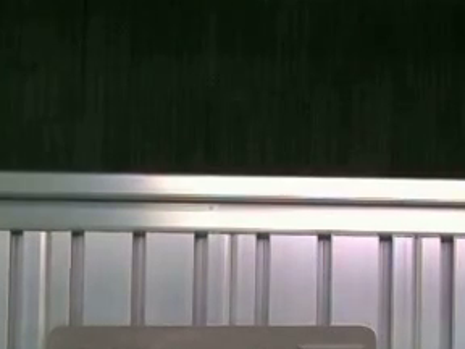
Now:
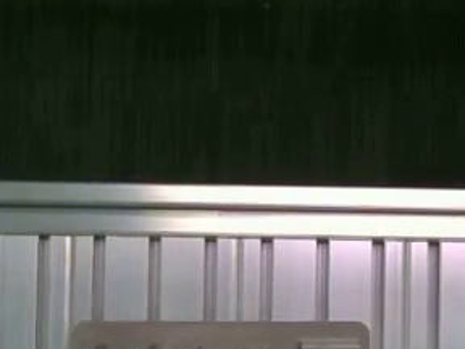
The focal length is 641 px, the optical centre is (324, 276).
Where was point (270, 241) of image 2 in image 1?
[266, 237]
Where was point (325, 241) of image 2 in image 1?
[327, 237]
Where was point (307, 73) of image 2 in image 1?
[307, 67]
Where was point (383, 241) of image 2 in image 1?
[391, 237]
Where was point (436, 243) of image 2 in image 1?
[450, 239]
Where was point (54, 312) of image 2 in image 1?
[27, 316]
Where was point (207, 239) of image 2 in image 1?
[197, 235]
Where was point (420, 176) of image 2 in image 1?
[424, 174]
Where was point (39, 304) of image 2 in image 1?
[11, 307]
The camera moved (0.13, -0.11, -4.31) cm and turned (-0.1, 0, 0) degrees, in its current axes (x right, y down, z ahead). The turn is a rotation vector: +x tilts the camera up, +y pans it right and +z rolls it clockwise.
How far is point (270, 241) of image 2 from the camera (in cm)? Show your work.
Match in image 1: (266, 237)
Lens distortion: small
Without the rotation = (266, 237) rotated by (0.1, 0, 0) degrees = (266, 236)
Parallax in y = 236 − 241 = -5 px, too small to triangulate
Estimated depth ≈ 45.4 cm
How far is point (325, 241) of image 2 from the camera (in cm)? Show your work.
Match in image 1: (327, 237)
Lens distortion: small
Without the rotation = (327, 237) rotated by (0.1, 0, 0) degrees = (327, 236)
Parallax in y = 236 − 241 = -5 px, too small to triangulate
Estimated depth ≈ 45.7 cm
